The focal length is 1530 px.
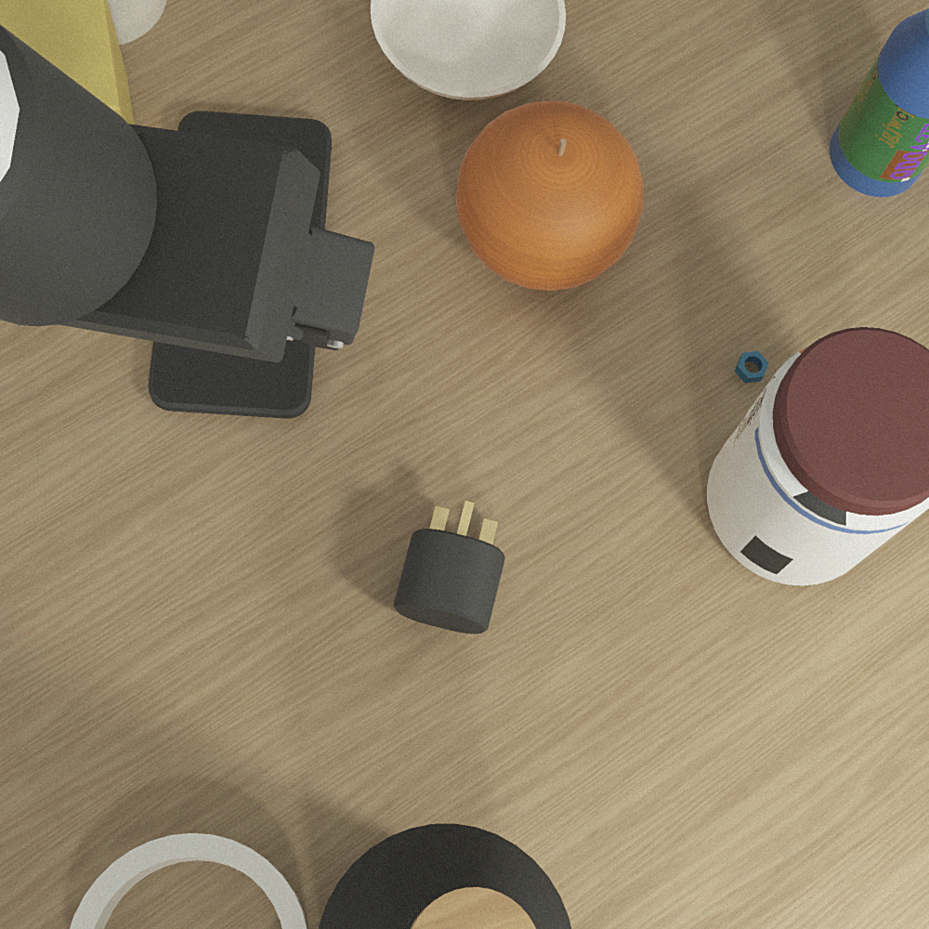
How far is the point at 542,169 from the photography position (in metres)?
0.648

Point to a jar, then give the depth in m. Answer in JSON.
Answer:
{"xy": [827, 458], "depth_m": 0.569}

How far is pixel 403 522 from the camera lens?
67.6 centimetres

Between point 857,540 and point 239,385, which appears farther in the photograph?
point 239,385

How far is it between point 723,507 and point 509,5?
0.911 ft

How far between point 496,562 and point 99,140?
334mm

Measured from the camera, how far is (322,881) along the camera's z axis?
0.627 meters

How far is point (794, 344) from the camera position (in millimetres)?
715

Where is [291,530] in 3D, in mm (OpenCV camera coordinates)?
(-76, 29, 672)

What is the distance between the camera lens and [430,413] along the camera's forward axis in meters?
0.692

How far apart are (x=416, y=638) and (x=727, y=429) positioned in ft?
0.567

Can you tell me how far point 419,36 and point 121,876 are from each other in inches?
16.34

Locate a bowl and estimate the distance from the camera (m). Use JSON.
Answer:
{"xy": [469, 43], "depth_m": 0.748}

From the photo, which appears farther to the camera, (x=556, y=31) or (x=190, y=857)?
(x=556, y=31)

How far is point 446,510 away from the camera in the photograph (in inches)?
26.32

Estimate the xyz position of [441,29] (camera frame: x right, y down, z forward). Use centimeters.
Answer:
(-1.1, -21.4, 75.0)

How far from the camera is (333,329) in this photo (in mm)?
405

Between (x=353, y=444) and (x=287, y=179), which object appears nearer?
(x=287, y=179)

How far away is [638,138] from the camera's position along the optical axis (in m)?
0.743
